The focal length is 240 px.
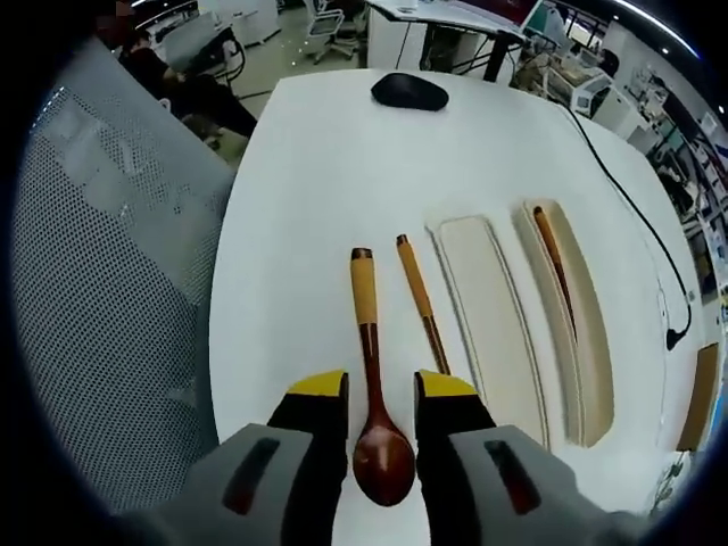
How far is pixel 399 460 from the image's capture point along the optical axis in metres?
0.110

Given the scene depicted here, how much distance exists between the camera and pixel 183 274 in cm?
16.5

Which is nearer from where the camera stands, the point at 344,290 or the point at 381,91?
the point at 344,290

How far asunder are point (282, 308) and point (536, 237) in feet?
0.712

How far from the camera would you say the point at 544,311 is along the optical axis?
0.162m

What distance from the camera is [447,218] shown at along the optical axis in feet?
0.626

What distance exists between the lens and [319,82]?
28.5 cm

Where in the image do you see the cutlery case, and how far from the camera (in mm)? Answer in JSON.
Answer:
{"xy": [519, 330], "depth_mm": 156}

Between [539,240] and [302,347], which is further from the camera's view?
[539,240]

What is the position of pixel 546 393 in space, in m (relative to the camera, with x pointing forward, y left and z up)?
(0.136, -0.136, -0.101)

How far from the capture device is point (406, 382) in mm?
143

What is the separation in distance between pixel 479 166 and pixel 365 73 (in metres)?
0.258

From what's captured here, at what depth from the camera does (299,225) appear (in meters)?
0.185

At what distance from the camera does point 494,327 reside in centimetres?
15.8

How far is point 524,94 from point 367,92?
0.331 m

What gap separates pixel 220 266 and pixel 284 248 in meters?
0.061

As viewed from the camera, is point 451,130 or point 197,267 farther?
point 451,130

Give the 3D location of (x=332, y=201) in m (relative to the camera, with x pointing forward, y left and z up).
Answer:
(0.194, 0.036, 0.054)
